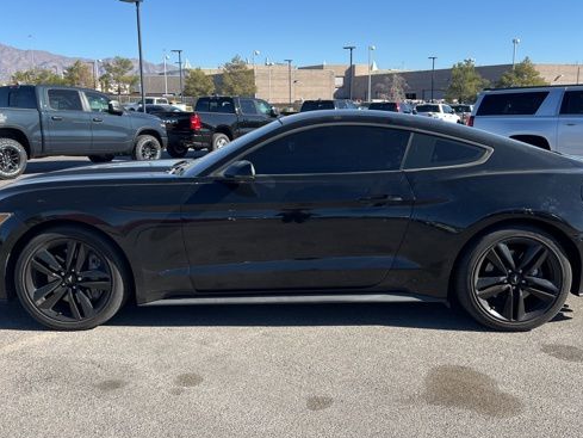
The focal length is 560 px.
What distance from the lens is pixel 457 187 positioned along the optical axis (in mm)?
3805

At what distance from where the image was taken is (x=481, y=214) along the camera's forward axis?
3758 millimetres

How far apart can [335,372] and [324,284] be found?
0.69 metres

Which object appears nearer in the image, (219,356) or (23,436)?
(23,436)

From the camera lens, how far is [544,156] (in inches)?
156

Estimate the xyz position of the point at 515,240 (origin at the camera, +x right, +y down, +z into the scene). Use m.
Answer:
(1.53, 0.15, 3.82)

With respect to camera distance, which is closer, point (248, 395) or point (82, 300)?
point (248, 395)

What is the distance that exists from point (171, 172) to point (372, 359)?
1.97 metres

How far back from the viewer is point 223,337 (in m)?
3.87

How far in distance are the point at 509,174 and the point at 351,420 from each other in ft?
6.66

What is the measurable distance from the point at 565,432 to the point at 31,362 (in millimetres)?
3057

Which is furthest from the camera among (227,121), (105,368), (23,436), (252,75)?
(252,75)

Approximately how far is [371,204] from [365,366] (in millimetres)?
1062

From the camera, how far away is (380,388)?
3180 mm

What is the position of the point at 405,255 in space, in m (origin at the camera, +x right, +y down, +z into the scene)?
(0.78, 0.25, 3.82)

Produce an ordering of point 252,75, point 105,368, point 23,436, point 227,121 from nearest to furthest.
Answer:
point 23,436 → point 105,368 → point 227,121 → point 252,75

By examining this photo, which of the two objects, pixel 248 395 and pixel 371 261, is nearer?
pixel 248 395

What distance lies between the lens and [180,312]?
14.2ft

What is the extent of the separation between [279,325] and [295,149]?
1.26 metres

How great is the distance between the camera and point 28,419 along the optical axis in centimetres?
293

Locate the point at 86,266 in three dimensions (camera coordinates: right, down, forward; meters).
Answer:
(-1.41, 0.33, 3.91)

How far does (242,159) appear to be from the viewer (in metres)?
3.89

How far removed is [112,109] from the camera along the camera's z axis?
12559 millimetres
